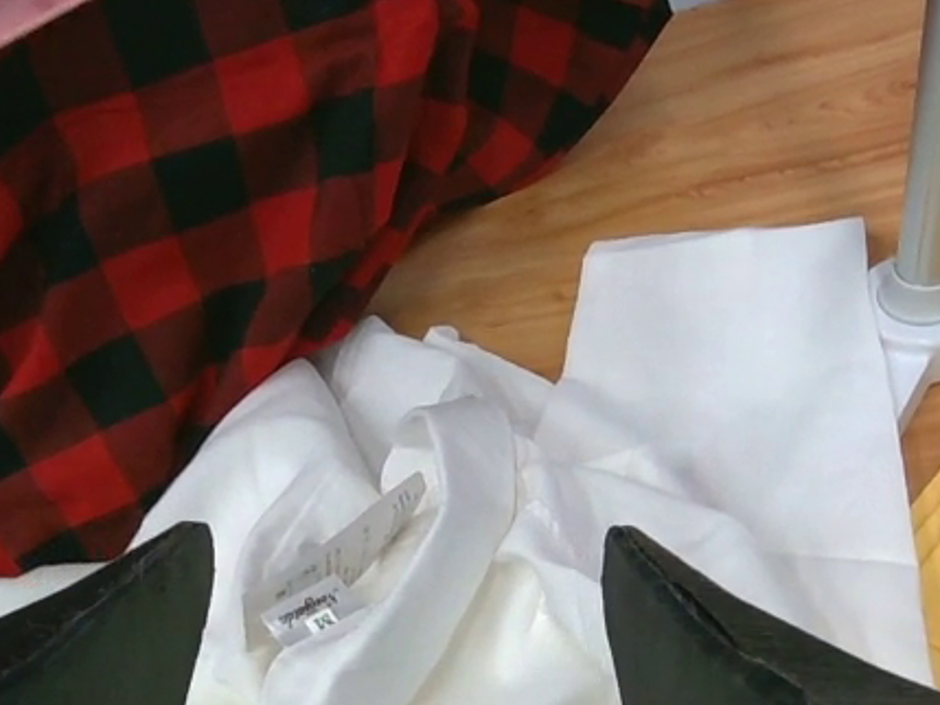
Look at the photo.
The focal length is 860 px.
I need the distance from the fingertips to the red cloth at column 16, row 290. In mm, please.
336 mm, roughly.
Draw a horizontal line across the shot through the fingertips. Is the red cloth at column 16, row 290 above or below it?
The red cloth at column 16, row 290 appears above the fingertips in the shot.
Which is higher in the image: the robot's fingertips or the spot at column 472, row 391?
In the image, the spot at column 472, row 391 appears higher than the robot's fingertips.
